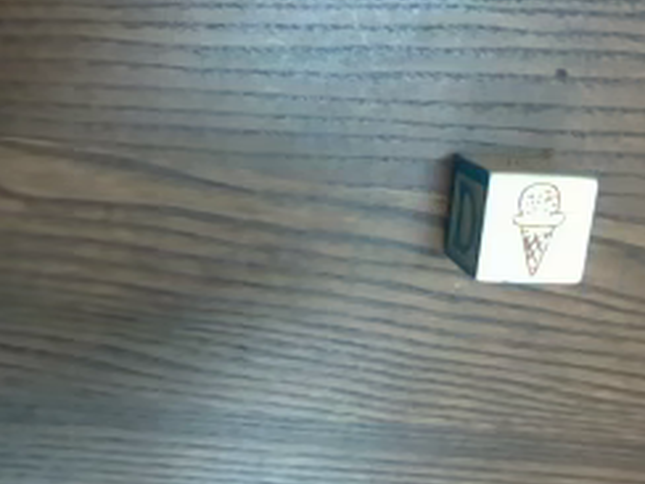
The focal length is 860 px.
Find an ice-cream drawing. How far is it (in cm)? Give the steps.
Pixel: (543, 215)
Endpoints: (531, 185), (546, 252)
Span in the image = sqrt((546 - 531)^2 + (252 - 185)^2) = 69 px
True span: about 1.8 cm
Distance = focal length * true span / span in the image = 860 * 1.8 / 69 = 22.4 cm
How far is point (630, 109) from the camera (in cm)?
25.0
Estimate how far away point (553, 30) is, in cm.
23.9
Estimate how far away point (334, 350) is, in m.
0.26
